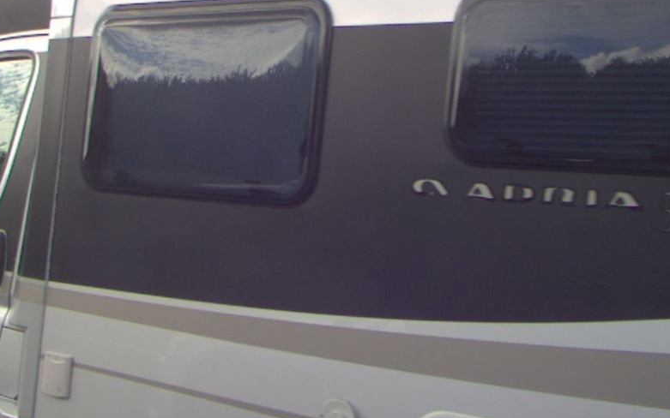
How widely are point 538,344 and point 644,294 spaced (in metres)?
0.26

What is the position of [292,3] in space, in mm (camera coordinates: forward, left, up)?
(2557, 131, 594)

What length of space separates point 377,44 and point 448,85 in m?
0.30

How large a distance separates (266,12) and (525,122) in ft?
2.78

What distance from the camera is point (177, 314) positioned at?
9.01 ft

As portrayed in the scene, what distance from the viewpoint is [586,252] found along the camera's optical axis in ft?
6.99

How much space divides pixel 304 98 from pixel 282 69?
0.39ft

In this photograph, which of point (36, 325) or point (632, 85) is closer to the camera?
point (632, 85)

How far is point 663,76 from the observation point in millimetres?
2015

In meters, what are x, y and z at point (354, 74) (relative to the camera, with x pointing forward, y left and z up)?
(2.53, -0.06, 0.38)

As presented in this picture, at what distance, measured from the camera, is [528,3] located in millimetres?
2193

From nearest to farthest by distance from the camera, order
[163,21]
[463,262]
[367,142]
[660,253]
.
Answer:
[660,253] → [463,262] → [367,142] → [163,21]

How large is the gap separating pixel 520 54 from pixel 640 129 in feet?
1.28

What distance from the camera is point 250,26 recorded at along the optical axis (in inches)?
103

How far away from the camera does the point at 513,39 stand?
227 centimetres

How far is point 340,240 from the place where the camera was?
2430 mm

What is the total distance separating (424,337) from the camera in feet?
7.68

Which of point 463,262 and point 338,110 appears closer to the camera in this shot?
point 463,262

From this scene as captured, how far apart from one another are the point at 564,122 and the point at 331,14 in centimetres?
75

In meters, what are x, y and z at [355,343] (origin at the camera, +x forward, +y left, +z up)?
(2.36, -0.05, -0.36)

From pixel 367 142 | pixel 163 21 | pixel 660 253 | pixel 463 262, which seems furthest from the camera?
pixel 163 21

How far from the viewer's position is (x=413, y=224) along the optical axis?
232 centimetres

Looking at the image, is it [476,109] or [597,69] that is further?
[476,109]
